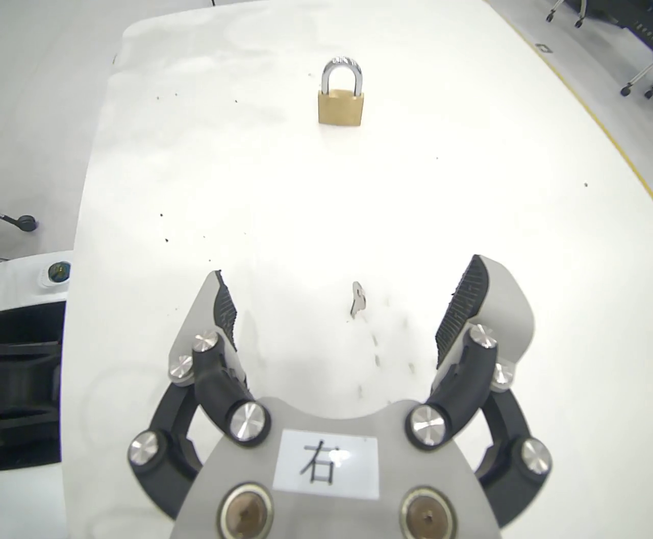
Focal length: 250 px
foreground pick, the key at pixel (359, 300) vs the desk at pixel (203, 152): The key
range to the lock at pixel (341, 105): 23.8 cm
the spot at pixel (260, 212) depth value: 21.7 cm
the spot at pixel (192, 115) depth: 26.4 cm
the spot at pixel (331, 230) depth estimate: 21.1 cm
